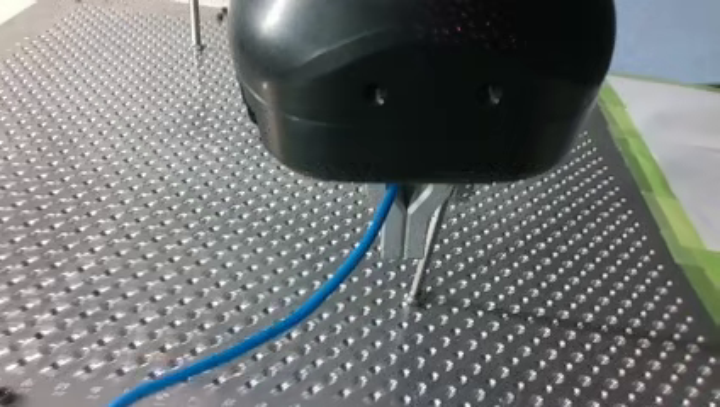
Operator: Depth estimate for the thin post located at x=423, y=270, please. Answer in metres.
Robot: The depth is 0.383 metres.
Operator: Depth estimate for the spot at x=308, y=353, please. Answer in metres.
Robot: The depth is 0.352 metres.
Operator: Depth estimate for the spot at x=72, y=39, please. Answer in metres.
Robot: The depth is 0.663 metres.
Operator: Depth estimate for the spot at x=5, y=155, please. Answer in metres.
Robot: The depth is 0.470 metres.
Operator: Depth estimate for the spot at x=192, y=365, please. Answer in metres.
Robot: The depth is 0.307 metres.
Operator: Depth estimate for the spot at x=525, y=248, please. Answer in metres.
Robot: The depth is 0.468 metres.
